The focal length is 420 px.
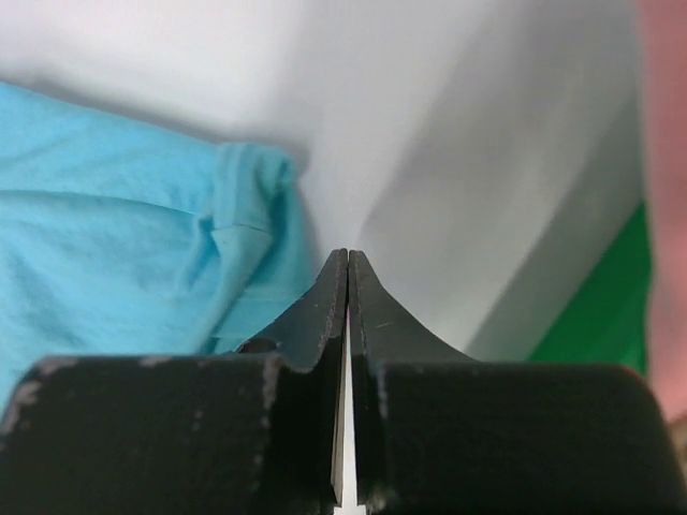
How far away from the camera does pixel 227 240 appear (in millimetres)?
197

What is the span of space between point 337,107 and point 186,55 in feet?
0.23

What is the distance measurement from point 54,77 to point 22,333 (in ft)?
0.38

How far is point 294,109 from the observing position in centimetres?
18.4

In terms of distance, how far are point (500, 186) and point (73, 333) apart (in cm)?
20.5

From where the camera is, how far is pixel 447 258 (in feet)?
0.64

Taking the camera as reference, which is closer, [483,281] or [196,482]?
[196,482]

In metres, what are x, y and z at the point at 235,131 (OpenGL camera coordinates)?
(-0.052, 0.048, -0.186)

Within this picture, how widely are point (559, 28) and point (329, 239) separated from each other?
5.08 inches

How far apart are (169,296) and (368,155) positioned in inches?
4.97

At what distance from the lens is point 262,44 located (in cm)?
18.1

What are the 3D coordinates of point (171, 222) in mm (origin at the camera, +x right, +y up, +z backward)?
(-94, 10, -218)

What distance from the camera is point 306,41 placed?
181 millimetres

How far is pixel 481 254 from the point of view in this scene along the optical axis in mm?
194

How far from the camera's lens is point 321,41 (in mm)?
181

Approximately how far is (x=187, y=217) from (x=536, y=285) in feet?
0.57

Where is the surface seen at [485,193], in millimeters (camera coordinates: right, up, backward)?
(58, 22, -189)

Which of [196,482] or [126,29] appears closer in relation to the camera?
[196,482]

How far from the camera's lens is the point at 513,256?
194 mm

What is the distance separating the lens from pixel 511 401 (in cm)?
4.0

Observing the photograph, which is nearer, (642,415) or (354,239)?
(642,415)
